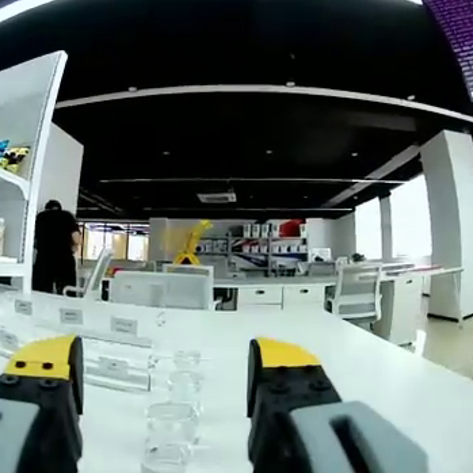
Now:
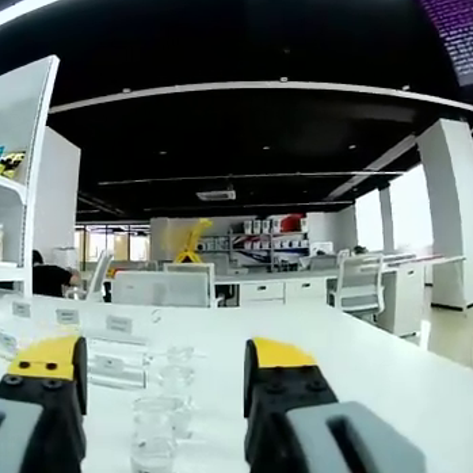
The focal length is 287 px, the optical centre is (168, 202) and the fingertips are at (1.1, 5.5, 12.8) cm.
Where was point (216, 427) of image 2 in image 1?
[219, 431]
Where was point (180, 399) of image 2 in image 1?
[190, 405]
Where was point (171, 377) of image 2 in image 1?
[181, 382]
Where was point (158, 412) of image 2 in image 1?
[171, 419]
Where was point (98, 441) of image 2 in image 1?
[102, 443]
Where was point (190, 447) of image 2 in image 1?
[201, 453]
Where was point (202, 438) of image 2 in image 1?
[208, 443]
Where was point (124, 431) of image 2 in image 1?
[132, 436]
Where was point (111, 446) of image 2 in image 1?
[120, 451]
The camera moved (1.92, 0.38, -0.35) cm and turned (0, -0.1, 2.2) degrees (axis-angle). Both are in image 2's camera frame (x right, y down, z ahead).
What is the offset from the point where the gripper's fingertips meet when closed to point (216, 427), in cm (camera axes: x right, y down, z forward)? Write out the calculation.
Match in image 1: (219, 431)
Lens distortion: too large to triangulate
Depth: about 26.7 cm
Right of the camera: about 5.8 cm
Down from the camera: about 27.4 cm
From the fingertips = (right, down, depth) - fingertips = (5.8, 27.4, 26.7) - (1.1, 5.5, 12.8) = (4.7, 21.9, 13.9) cm
Between the fingers? no
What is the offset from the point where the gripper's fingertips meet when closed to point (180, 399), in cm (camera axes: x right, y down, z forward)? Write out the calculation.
Match in image 1: (190, 405)
Lens distortion: too large to triangulate
Depth: about 25.6 cm
Right of the camera: about 1.3 cm
Down from the camera: about 21.1 cm
From the fingertips = (right, down, depth) - fingertips = (1.3, 21.1, 25.6) - (1.1, 5.5, 12.8) = (0.2, 15.6, 12.8) cm
Between the fingers? no
